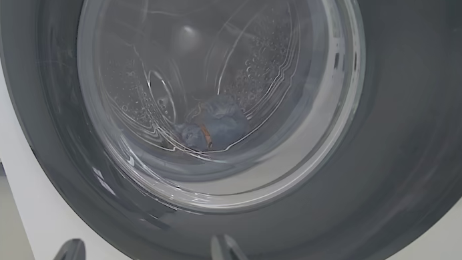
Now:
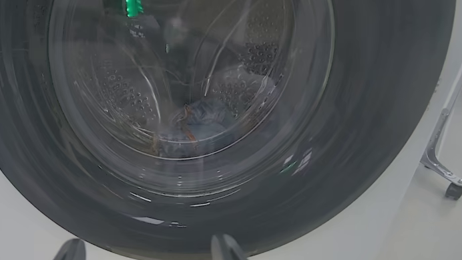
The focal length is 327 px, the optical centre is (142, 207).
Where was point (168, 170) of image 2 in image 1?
[185, 161]
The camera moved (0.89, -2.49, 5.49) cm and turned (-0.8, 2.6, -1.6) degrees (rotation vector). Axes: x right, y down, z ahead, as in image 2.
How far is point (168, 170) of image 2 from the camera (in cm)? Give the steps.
In image 1: (185, 161)
Lens distortion: small
Corrected for the turn = (185, 161) rotated by (0.8, -2.6, 1.6) degrees = (171, 158)
Disparity in y = 158 − 170 = -12 px
Pixels from centre = 158 − 207 = -49 px
Depth = (focal length × move down − pixels from centre × move ahead) / disparity = (327 × (-2.49) − (-49) × 5.49) / (-12) = (-814.23 − (-269.01)) / (-12) = -545.22 / (-12) = 45.4 cm
